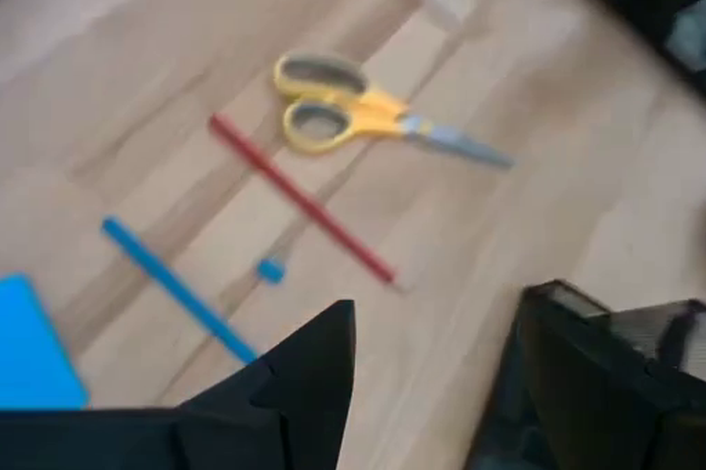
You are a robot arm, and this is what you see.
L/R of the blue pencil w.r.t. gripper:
Left.
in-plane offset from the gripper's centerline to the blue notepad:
Left: 19.8 cm, then down: 7.9 cm.
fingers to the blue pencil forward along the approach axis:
14.6 cm.
